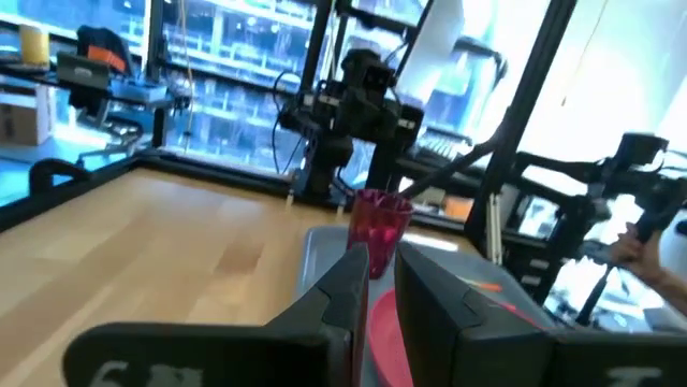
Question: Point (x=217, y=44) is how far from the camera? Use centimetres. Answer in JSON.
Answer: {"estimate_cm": 287.2}

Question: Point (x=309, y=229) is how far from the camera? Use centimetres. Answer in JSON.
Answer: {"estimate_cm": 56.4}

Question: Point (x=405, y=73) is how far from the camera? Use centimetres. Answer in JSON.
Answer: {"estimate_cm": 98.0}

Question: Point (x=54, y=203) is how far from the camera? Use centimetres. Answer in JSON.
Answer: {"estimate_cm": 46.0}

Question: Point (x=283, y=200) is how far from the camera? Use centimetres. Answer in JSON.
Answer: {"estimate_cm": 70.3}

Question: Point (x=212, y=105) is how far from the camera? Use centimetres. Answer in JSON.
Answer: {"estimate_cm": 300.1}

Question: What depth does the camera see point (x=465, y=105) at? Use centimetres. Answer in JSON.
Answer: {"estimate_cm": 336.3}

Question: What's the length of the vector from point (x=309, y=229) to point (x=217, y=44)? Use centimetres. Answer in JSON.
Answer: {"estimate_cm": 284.6}

